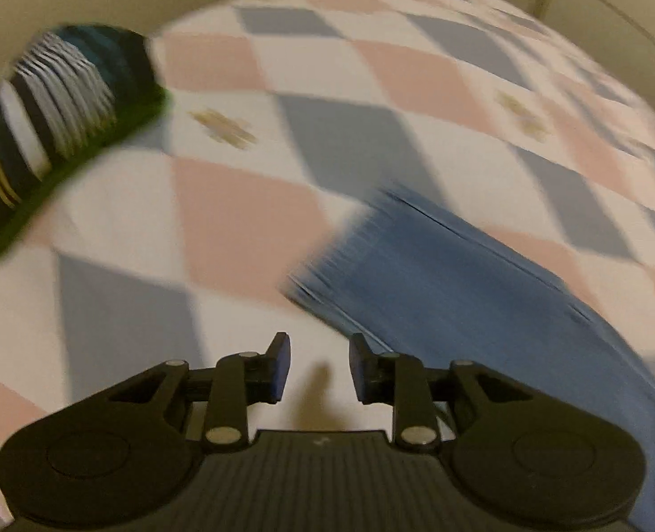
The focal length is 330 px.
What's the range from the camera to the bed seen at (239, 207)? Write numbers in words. twenty-seven centimetres
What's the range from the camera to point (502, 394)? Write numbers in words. eight centimetres
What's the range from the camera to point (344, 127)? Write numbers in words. thirty-one centimetres
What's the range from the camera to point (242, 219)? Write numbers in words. twenty-six centimetres
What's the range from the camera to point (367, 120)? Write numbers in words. thirty-two centimetres
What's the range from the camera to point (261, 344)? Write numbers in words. twenty-two centimetres
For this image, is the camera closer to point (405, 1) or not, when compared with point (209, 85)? no
